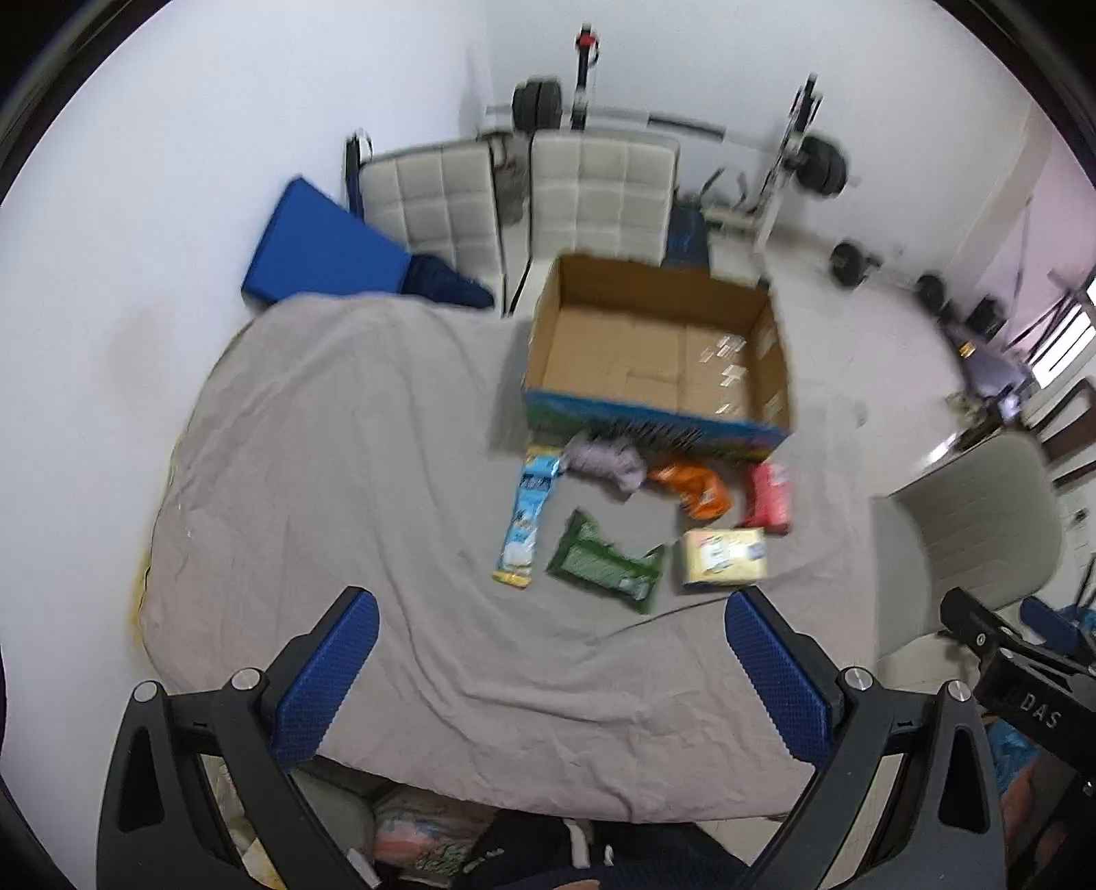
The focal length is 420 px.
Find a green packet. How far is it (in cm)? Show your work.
Position in the image: (583, 561)
Endpoints: (560, 540), (657, 581)
Size in the image = sqrt((657 - 560)^2 + (581 - 540)^2) = 105 px
True size ≈ 12.4 cm
Distance = focal length * true size / size in the image = 420 * 12.4 / 105 = 49.6 cm
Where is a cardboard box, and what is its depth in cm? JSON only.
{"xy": [644, 353], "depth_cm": 61.3}
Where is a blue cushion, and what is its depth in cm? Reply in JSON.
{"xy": [314, 248], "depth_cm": 71.4}
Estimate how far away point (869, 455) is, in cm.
135.1
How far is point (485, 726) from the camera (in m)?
0.40
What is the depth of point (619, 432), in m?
0.52
